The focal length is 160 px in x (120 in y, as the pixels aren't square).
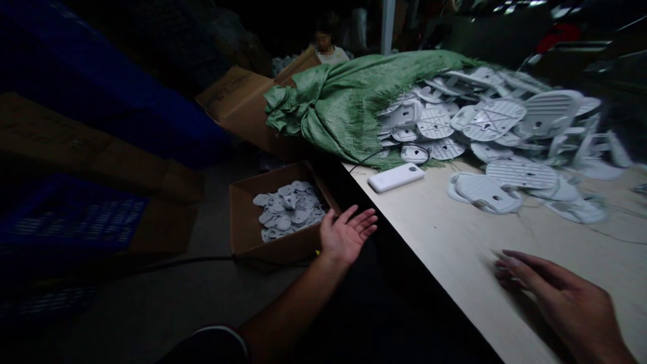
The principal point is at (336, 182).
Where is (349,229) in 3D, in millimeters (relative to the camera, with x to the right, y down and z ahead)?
(30, 140, 362)

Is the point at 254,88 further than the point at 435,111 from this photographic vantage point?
Yes

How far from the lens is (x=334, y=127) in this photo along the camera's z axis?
19.31 inches

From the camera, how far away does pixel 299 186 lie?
1232 millimetres

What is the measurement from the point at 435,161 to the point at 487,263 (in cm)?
33.8

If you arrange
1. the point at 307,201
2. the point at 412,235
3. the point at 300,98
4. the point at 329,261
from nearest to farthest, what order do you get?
the point at 329,261 < the point at 412,235 < the point at 300,98 < the point at 307,201

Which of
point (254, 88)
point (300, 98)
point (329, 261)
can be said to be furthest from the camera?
point (254, 88)

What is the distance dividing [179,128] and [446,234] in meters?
2.130

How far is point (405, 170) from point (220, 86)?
111.2 cm

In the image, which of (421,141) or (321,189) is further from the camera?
(321,189)

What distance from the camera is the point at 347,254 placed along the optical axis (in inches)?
11.72

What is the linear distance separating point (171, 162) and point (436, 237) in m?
1.958

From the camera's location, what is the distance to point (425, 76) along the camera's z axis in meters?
0.446

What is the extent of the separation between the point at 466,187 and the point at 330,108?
47.5 centimetres

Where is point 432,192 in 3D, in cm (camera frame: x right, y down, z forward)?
(25.4, 3.4, 42.6)

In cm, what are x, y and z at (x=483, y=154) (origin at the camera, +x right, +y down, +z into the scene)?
(37.8, -9.4, 41.2)

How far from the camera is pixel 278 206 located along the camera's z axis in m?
1.163

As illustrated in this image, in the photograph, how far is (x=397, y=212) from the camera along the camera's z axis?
40.0 cm

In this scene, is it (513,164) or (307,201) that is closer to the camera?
(513,164)

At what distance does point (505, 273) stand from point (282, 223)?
106.6 cm

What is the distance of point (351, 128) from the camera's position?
0.491 m

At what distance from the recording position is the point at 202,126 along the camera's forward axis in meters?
1.513

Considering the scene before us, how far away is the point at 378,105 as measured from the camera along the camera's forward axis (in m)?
0.453
